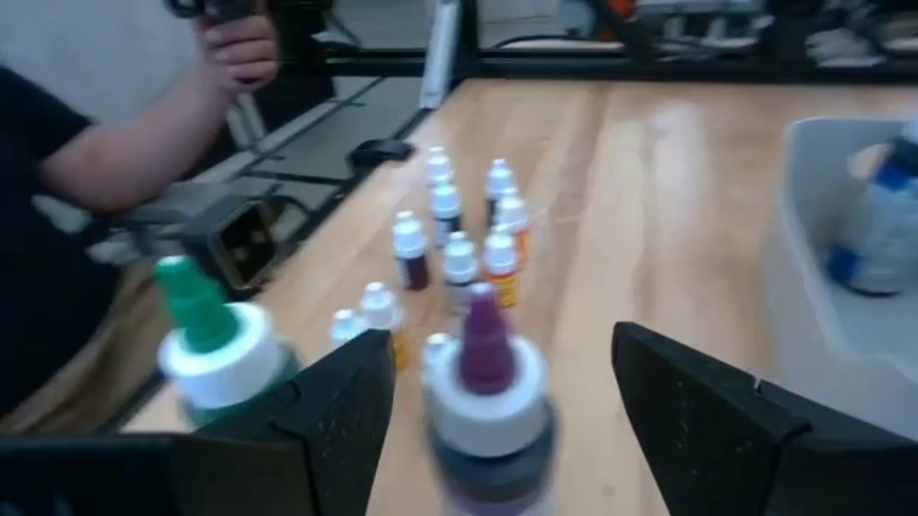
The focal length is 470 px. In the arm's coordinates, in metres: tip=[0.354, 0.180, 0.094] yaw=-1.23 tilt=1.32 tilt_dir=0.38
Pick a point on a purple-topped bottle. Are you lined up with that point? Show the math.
Purple-topped bottle: pixel (485, 387)
Where the gripper would land, going straight down: (508, 365)
Error right in the image ≈ -0.006 m
Error up in the image ≈ 0.000 m
Image right, in the arm's axes = (cos(yaw), sin(yaw)) = (cos(-1.23), sin(-1.23)) = (0.334, -0.942)
Image up, in the arm's axes = (-sin(yaw), cos(yaw)) = (0.942, 0.334)
Move = error right · image right + error up · image up = -0.006 · (0.334, -0.942) + 0.000 · (0.942, 0.334) = (-0.002, 0.006) m
Goal = tip + move = (0.354, 0.180) + (-0.002, 0.006) = (0.352, 0.186) m
Length of the move = √((-0.002)² + 0.006²) = 0.006 m
Lined up (within 0.02 m)? 0.006 < 0.02, so yes
